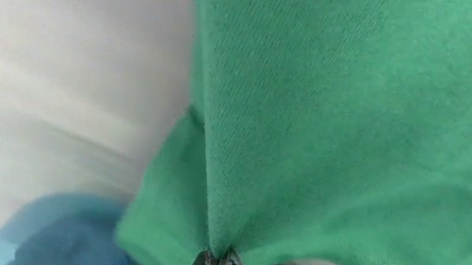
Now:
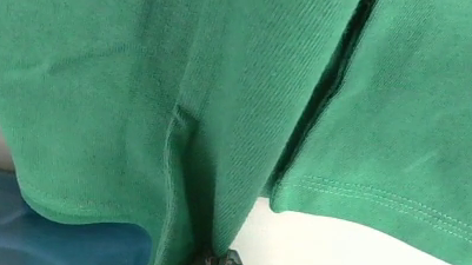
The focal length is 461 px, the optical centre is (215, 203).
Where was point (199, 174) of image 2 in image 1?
moved
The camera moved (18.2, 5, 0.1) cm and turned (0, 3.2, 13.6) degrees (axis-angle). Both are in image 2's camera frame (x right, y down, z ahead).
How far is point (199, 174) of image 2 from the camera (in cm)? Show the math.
In image 1: it moved, so can't triangulate
Depth by eye ≈ 13.5 cm
